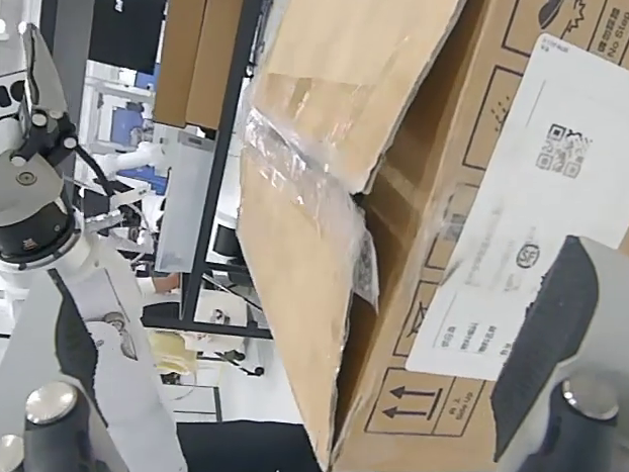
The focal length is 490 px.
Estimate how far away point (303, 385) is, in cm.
22.6
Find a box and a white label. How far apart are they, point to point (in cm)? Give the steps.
Box: pixel (529, 59), depth ~ 15.9 cm
White label: pixel (588, 132), depth ~ 17.4 cm
Gap in the image plane ~ 3.6 cm
Depth gap = 17.4 - 15.9 = 1.5 cm
Straight-line distance = sqrt(gap in the image plane**2 + depth gap**2) = sqrt(3.6**2 + 1.5**2) = 3.9 cm
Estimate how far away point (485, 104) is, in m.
0.161
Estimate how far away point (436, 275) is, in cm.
18.0
